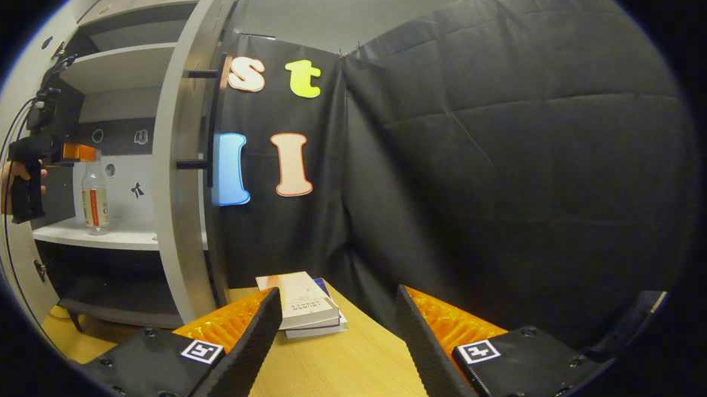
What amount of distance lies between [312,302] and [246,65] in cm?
110.4

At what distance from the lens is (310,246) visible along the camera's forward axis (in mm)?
1054

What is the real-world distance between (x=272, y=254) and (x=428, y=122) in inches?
33.30

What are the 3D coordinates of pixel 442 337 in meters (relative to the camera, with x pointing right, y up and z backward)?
(0.043, -0.074, -0.089)

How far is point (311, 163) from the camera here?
1055 millimetres

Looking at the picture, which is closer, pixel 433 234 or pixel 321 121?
pixel 433 234

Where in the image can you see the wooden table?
[323, 379]

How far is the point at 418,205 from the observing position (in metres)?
0.83

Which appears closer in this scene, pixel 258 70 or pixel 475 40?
pixel 475 40

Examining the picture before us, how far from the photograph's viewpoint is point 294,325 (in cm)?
51.9

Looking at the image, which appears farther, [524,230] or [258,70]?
[258,70]

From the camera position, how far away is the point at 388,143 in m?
0.93

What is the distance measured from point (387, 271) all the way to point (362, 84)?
3.212 feet

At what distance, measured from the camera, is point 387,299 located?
919 mm

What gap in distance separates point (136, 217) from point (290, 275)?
550mm

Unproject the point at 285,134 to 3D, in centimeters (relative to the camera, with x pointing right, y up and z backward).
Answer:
(-29.4, 31.3, -97.2)

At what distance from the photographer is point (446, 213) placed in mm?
748

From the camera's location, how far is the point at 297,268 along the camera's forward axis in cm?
101.2
